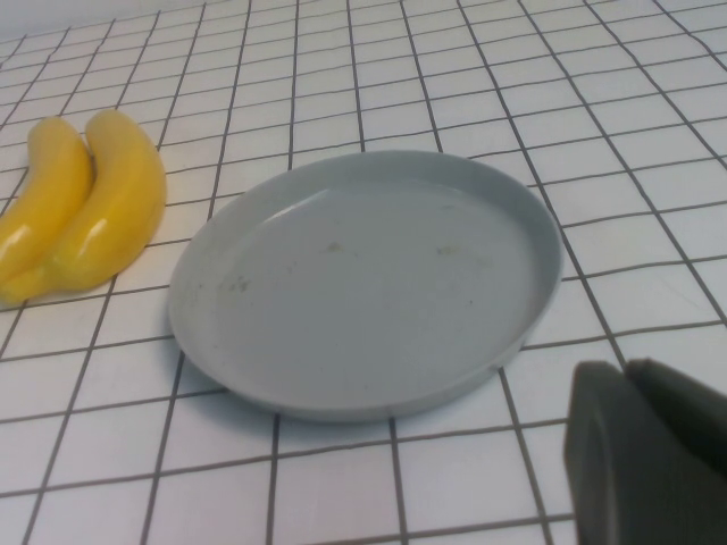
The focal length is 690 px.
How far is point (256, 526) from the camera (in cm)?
26.3
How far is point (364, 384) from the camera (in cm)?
30.3
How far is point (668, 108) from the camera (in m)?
0.432
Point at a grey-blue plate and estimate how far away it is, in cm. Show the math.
Pixel: (364, 278)
Edges: (170, 286), (557, 286)
Size in pixels = 557 - 170 = 387 px
Real size ~ 19.1 cm
Distance = focal length * real size / size in pixels = 690 * 19.1 / 387 = 34.1 cm
